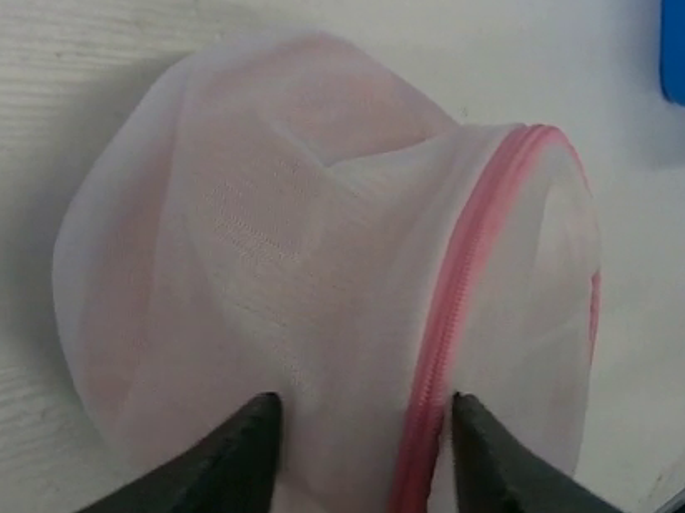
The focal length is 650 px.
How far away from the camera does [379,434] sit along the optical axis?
130 mm

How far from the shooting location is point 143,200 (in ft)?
0.611

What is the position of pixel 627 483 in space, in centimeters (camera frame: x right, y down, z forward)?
(22.9, 18.3, 49.0)

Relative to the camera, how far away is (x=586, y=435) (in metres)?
0.441

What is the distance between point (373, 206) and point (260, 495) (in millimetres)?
66

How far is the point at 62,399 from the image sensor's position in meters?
0.226

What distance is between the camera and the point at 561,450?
0.187 m

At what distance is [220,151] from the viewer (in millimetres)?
171

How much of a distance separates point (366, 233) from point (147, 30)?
131 mm

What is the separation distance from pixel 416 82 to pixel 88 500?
222 millimetres

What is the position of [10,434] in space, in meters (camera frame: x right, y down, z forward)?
(-0.107, 0.058, 0.217)

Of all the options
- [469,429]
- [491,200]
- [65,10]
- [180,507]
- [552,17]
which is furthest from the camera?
[552,17]

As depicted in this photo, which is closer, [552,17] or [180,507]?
[180,507]

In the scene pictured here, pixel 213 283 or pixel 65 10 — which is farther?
pixel 65 10

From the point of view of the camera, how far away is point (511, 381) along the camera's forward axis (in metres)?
0.158

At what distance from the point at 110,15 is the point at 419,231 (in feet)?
0.476

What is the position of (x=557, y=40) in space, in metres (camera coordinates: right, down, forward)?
(0.125, -0.125, 0.369)

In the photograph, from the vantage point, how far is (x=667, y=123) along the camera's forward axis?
0.463m

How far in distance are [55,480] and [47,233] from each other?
84mm

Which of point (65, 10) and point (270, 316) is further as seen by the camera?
point (65, 10)

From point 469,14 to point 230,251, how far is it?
0.734 feet

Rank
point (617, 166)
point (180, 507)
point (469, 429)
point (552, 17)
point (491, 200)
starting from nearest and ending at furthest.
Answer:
point (180, 507)
point (469, 429)
point (491, 200)
point (552, 17)
point (617, 166)

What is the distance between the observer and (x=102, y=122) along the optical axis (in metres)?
0.225
